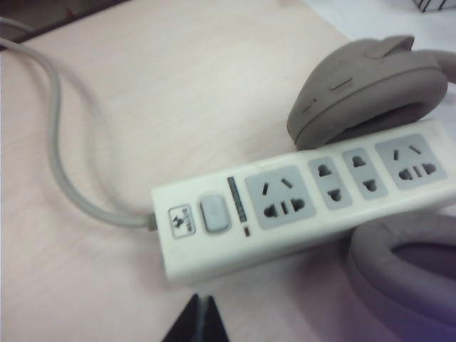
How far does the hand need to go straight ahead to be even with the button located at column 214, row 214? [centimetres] ~8.1 centimetres
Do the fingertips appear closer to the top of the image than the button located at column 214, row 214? no
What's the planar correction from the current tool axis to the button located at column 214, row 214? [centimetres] left: 0.2 centimetres and down: 2.9 centimetres
